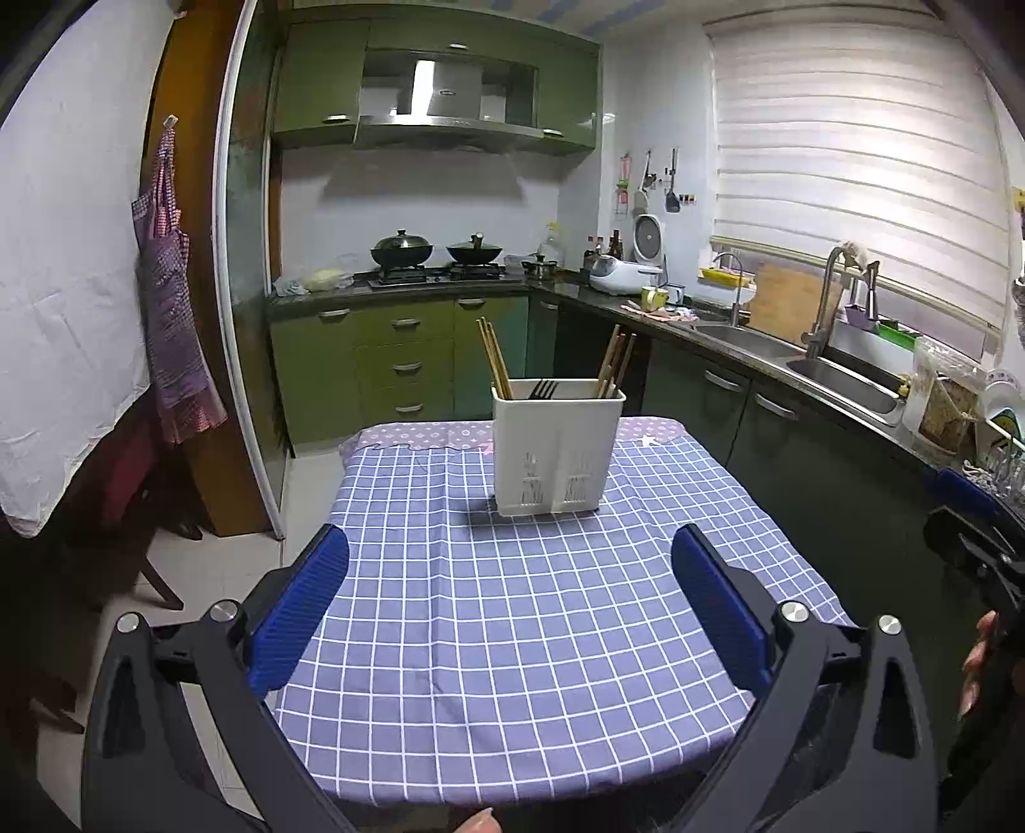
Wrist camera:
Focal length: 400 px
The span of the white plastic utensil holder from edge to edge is 14 cm.
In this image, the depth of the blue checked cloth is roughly 33 cm.
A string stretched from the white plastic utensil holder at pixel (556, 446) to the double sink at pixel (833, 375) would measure 104 cm.
